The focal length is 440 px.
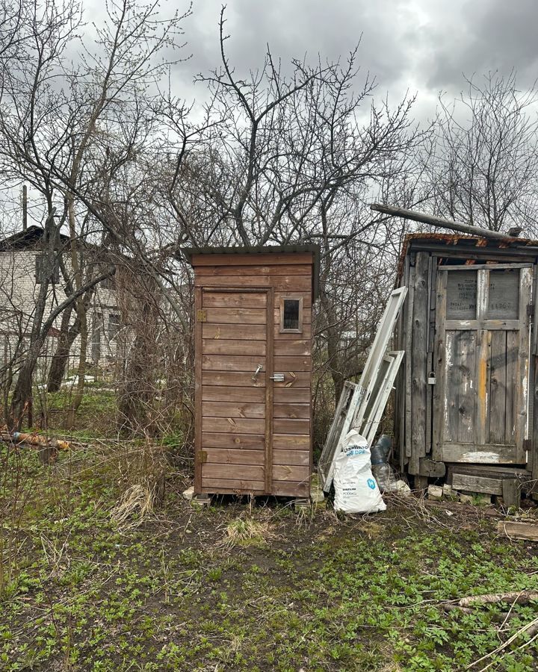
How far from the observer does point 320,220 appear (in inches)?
346

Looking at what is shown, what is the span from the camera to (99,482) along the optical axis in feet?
18.7

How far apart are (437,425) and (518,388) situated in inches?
39.6

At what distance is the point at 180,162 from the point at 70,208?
12.9 feet

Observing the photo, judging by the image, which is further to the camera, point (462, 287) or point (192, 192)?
point (192, 192)

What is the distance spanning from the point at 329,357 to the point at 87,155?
5894 millimetres

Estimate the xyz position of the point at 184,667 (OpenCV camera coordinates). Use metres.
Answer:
(-0.49, 1.92, 2.56)

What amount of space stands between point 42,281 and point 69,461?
13.8 feet

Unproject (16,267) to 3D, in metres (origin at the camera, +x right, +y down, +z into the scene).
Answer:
(-5.16, -1.40, 9.06)

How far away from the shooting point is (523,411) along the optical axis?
511 cm

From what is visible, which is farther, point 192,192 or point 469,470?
point 192,192

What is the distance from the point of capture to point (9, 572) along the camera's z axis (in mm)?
3475

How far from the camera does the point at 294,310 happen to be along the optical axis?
4.87 meters

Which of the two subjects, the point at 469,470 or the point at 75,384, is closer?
the point at 469,470

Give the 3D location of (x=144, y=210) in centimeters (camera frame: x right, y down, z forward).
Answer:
(-217, -220, 775)

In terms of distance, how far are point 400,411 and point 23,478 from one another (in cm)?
516

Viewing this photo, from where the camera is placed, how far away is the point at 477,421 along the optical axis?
5.23 meters

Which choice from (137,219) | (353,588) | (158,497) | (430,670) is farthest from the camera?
(137,219)

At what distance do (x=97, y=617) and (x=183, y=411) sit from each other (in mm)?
3492

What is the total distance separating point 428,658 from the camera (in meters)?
2.58

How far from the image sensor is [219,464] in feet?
16.2

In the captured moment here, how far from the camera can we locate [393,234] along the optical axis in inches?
337

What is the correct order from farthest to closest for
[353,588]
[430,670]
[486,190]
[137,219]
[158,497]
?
[486,190]
[137,219]
[158,497]
[353,588]
[430,670]
